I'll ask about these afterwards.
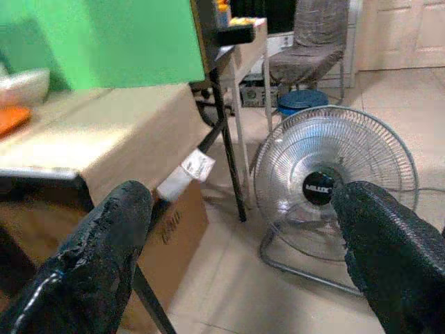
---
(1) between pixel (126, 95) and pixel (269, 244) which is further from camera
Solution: pixel (269, 244)
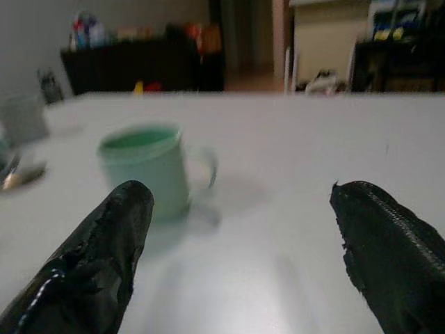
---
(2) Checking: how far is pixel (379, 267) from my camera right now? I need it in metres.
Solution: 0.075 meters
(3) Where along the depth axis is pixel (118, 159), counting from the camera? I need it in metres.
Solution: 0.239 meters
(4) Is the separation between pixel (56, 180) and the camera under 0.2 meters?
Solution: no
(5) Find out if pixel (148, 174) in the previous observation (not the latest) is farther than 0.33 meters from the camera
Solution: yes
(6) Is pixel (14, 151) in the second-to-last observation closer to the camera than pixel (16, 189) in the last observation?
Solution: no
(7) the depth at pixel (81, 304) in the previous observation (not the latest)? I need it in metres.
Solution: 0.060 meters
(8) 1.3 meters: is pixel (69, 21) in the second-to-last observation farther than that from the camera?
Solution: no
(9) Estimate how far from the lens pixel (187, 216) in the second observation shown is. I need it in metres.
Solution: 0.285 meters
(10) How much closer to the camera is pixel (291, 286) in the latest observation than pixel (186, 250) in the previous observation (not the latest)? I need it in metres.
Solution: 0.764 meters
